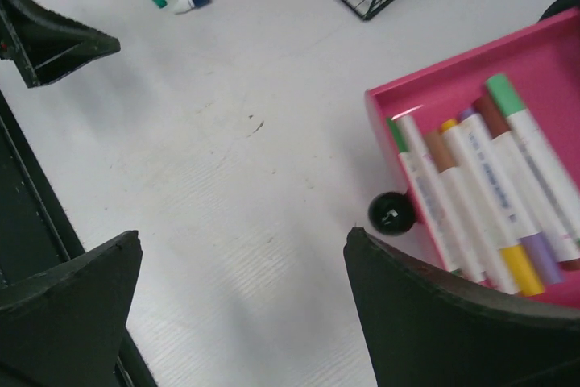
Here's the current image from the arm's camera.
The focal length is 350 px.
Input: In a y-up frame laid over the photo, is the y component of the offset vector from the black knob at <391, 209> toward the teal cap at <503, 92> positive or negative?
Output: Positive
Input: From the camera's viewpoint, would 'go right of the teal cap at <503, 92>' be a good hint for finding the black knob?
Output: No
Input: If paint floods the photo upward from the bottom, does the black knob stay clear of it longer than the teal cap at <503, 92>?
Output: No
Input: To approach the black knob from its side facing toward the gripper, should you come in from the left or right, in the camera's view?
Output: Left
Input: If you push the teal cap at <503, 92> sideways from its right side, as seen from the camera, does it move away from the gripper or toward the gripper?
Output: Toward the gripper
